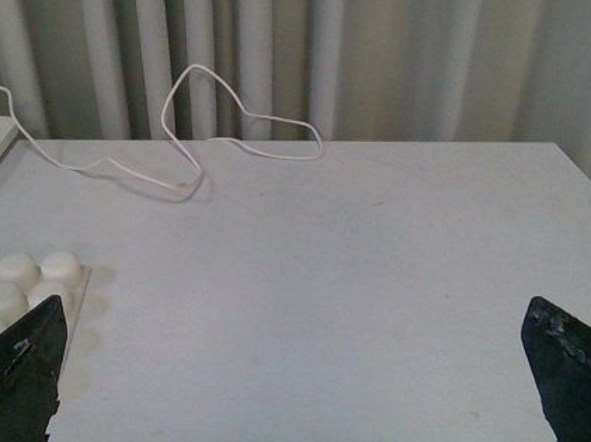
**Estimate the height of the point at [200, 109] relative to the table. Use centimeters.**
3 centimeters

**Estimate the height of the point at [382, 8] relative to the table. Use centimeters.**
13 centimeters

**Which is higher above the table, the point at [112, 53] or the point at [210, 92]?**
the point at [112, 53]

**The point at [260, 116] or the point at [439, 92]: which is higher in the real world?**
the point at [439, 92]

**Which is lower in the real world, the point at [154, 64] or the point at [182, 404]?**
the point at [182, 404]

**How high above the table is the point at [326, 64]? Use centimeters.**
8 centimeters

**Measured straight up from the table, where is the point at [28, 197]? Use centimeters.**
0 centimeters

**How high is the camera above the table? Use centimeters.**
28 centimeters

